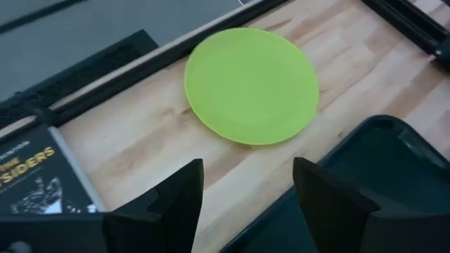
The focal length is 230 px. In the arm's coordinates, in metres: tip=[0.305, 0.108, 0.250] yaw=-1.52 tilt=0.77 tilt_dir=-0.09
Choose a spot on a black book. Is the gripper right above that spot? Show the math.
Black book: pixel (39, 176)
Spot straight below the gripper: (211, 209)
Gap right in the image ≈ -0.250 m
Gap up in the image ≈ 0.040 m
Image right, in the arm's axes = (cos(yaw), sin(yaw)) = (cos(-1.52), sin(-1.52)) = (0.051, -0.999)
Image up, in the arm's axes = (-sin(yaw), cos(yaw)) = (0.999, 0.051)
Move = gap right × image right + gap up × image up = -0.250 × (0.051, -0.999) + 0.040 × (0.999, 0.051) = (0.027, 0.252) m
Target = tip + move = (0.305, 0.108) + (0.027, 0.252) = (0.332, 0.360) m
Distance to move = √(0.027² + 0.252²) = 0.253 m
Lined up (within 0.02 m)? 0.253 ≥ 0.02, so no
